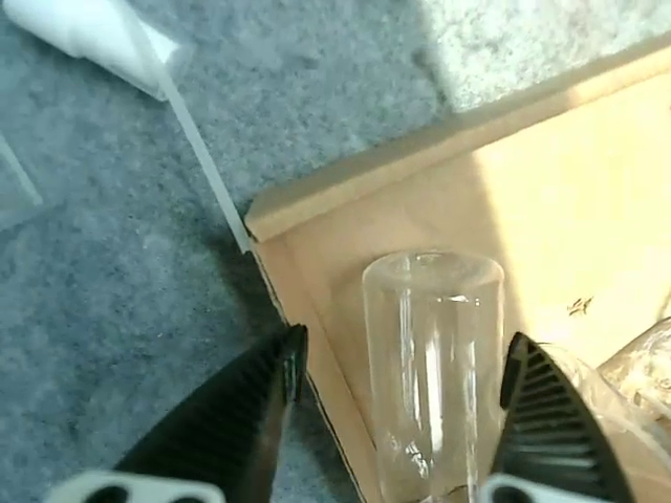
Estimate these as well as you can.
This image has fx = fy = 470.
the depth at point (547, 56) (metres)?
0.148
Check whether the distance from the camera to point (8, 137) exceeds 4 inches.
yes
